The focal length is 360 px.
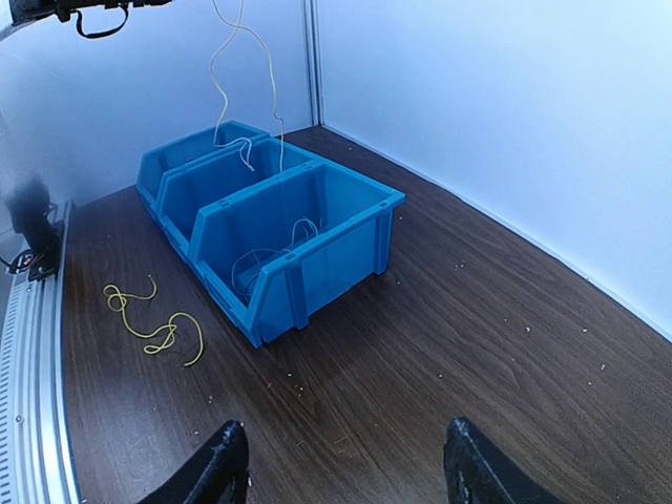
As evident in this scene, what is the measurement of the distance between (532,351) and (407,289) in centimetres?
18.1

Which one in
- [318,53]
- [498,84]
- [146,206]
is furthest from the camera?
[318,53]

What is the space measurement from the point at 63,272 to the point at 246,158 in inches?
15.65

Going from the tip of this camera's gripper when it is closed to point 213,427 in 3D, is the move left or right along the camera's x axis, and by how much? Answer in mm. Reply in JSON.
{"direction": "left", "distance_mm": 131}

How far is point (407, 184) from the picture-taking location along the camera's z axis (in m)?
0.680

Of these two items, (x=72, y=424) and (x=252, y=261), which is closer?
(x=72, y=424)

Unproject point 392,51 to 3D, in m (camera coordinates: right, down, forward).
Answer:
(0.107, -0.416, 0.668)

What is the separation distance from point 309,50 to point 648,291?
95.8 cm

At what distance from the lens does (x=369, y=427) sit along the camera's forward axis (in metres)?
0.316

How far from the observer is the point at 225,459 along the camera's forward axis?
0.073 metres

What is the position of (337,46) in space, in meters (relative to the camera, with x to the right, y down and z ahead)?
(-0.009, -0.516, 0.807)

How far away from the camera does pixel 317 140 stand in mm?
873

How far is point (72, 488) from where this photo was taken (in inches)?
9.35

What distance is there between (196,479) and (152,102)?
895mm

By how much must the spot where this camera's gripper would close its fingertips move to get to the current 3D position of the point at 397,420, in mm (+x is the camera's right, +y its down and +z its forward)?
(54, 113, 228)

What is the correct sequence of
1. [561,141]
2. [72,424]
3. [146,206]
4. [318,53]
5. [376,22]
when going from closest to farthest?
[72,424]
[561,141]
[146,206]
[376,22]
[318,53]

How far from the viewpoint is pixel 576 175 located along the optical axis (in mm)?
442

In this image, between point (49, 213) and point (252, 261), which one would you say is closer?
point (252, 261)

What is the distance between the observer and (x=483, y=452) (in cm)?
7.0

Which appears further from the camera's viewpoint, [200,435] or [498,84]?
[498,84]

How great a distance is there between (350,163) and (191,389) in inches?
22.15

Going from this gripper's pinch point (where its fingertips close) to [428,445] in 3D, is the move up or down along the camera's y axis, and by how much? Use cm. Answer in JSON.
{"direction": "down", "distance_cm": 13.1}

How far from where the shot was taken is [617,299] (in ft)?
1.385

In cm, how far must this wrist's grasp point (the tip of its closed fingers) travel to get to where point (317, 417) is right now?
26.1

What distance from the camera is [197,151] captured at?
26.19 inches

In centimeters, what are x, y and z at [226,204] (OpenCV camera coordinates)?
(-14.6, -5.8, 43.4)

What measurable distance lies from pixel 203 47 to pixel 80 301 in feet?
2.113
